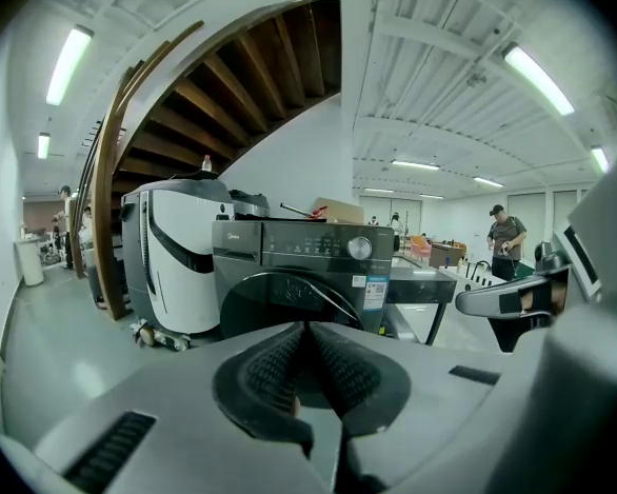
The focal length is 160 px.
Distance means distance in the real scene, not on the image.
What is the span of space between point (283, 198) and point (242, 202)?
70.2 centimetres

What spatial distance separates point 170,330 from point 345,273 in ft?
3.69

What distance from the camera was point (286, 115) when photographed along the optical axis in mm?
1719

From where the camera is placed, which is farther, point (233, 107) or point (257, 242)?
point (233, 107)

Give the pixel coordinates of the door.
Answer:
(294, 299)

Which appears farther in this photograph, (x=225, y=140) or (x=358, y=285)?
(x=225, y=140)

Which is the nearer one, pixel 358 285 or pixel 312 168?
pixel 358 285

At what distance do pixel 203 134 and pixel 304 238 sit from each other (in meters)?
1.77

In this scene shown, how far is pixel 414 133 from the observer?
232.8 cm

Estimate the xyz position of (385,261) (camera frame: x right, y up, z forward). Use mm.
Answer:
(234, -45, 454)

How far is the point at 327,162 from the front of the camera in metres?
1.92

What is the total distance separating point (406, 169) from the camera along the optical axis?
13.339ft

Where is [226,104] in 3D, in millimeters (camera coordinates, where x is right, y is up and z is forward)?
(-783, 1382, 1122)

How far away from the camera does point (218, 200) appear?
2.773 ft

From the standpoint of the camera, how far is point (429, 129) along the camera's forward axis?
219.8 cm

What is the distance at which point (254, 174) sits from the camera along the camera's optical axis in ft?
6.32

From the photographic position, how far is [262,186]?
6.420 ft

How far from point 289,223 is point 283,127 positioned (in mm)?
2034
